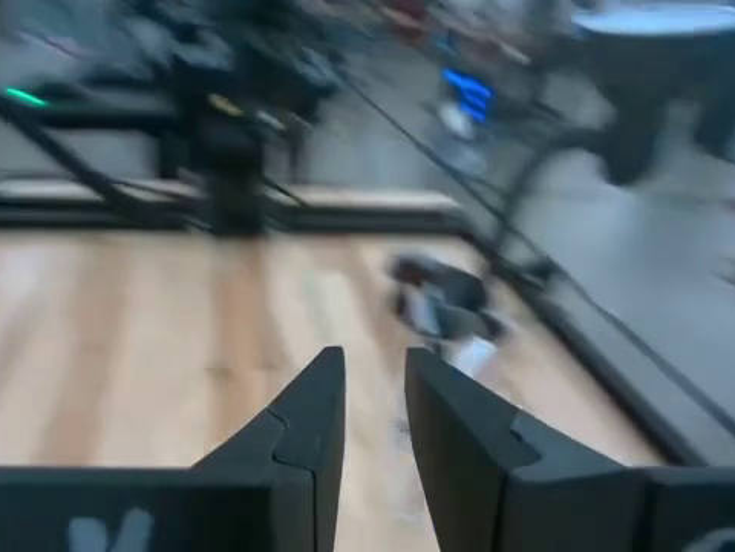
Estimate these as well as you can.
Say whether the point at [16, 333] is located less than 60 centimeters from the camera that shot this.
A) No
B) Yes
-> B)
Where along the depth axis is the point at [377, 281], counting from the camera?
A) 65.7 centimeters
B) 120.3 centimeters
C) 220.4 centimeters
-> A)
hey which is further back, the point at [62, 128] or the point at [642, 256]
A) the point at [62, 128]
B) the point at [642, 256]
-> B)
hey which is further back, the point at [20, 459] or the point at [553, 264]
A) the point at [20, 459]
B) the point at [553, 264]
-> B)
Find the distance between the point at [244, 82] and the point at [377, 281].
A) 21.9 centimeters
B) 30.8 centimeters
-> B)
